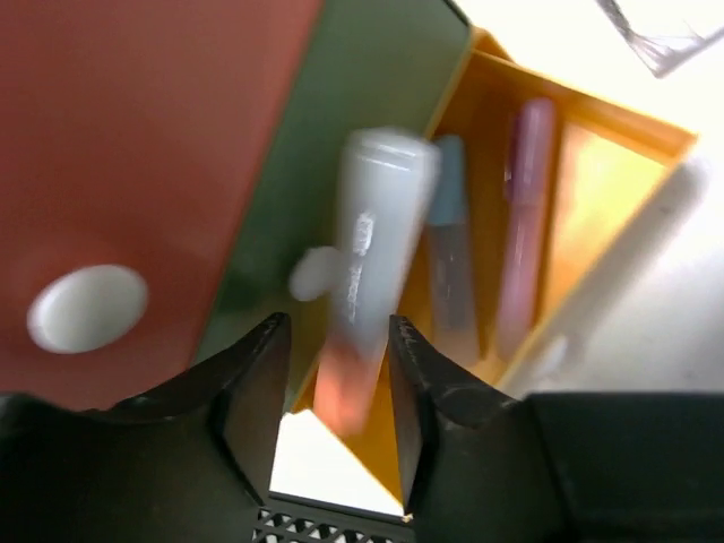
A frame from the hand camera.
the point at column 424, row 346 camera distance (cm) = 11.2
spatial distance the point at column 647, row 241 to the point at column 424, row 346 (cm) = 13.8
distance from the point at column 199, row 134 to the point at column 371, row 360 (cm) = 9.7
